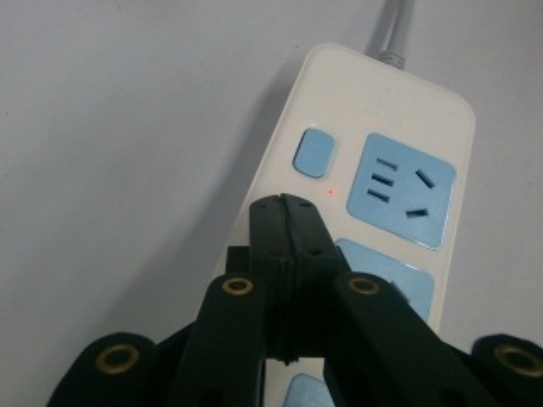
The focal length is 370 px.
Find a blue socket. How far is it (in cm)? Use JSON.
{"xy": [401, 187], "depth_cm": 12.7}
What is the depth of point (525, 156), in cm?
17.3
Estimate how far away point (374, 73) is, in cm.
14.2
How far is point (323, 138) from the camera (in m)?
0.130
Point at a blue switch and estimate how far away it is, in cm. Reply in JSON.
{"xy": [314, 153], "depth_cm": 12.8}
